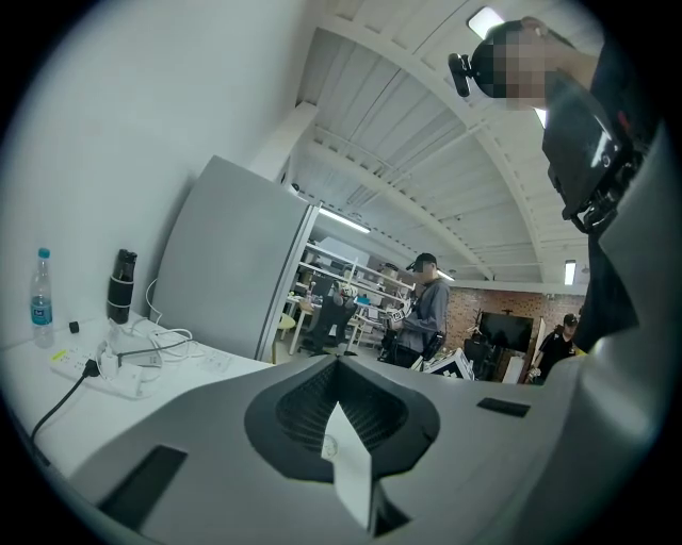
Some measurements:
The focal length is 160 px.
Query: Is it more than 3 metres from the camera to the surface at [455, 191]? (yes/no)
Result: No.
